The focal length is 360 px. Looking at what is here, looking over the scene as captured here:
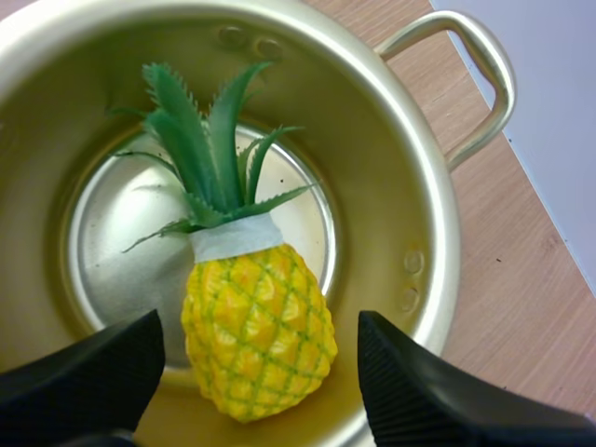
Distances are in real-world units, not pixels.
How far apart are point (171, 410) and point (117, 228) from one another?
0.081 metres

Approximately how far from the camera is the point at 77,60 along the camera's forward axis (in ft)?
0.351

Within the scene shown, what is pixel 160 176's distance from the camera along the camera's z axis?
0.170 metres

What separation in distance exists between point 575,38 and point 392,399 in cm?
32.8

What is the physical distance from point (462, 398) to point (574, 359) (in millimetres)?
249

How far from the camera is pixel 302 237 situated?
18.9 cm

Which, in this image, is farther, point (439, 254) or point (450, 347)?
point (450, 347)

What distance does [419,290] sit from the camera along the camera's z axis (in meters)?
0.132

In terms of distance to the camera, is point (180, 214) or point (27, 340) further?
point (180, 214)

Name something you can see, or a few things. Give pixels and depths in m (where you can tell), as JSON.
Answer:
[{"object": "loop handle", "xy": [471, 89], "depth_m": 0.241}, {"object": "open pot", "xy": [437, 214], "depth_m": 0.128}, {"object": "pineapple", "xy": [257, 336]}]

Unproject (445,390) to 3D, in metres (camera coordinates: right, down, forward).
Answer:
(0.027, 0.030, 0.066)

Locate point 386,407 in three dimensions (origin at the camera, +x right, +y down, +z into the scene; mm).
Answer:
(20, 43, 85)

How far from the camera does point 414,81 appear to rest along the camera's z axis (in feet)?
0.743

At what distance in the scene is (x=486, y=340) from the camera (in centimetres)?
22.2

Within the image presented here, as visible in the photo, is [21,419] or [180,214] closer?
[21,419]

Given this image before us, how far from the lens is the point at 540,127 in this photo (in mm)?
245

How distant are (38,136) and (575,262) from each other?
31.9 cm

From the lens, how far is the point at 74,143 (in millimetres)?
139
